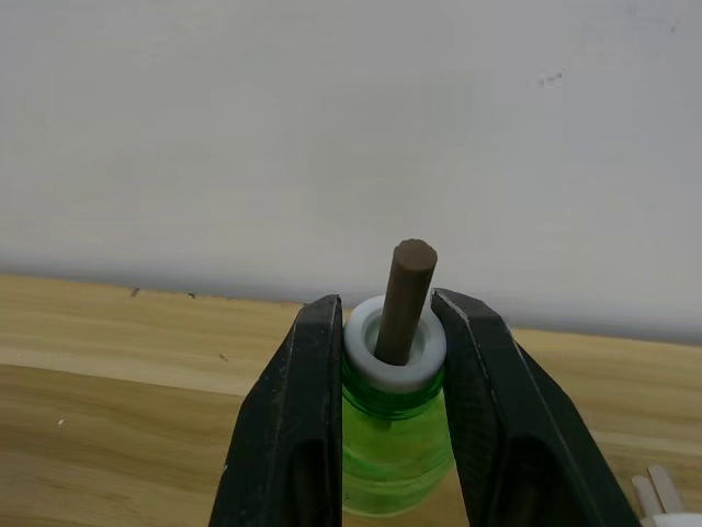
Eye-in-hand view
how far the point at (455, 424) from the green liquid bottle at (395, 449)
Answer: 18 mm
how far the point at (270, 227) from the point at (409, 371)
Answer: 190 mm
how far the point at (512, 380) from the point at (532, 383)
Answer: 3 mm
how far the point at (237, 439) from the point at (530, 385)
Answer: 45 mm
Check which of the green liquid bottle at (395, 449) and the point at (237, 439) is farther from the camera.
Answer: the green liquid bottle at (395, 449)
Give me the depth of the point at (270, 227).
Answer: 256 mm
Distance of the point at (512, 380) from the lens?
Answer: 66 mm
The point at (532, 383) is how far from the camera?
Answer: 66 mm
